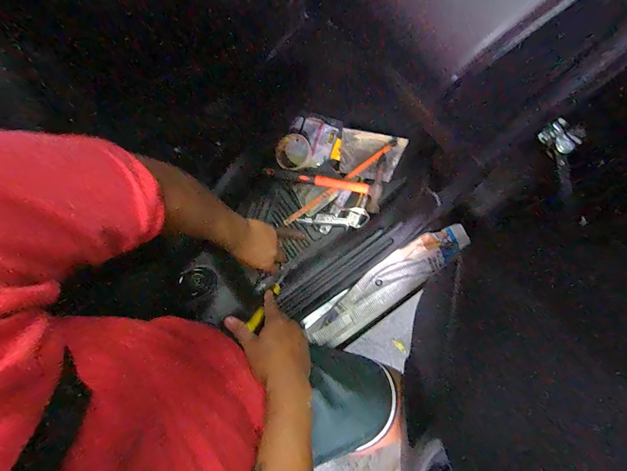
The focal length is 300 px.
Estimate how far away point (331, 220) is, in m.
0.678
